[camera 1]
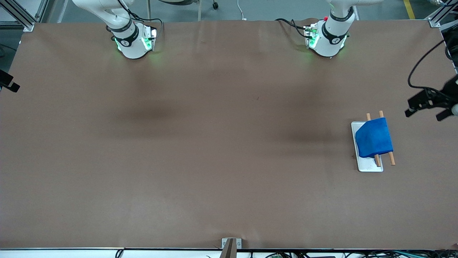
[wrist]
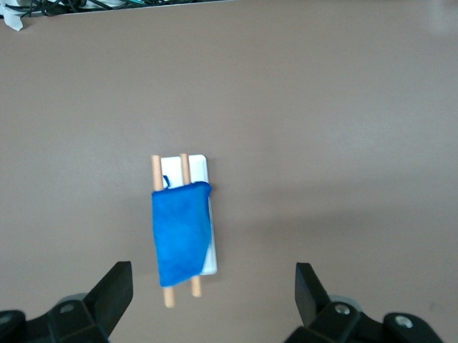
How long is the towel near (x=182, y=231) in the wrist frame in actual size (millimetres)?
151 mm or so.
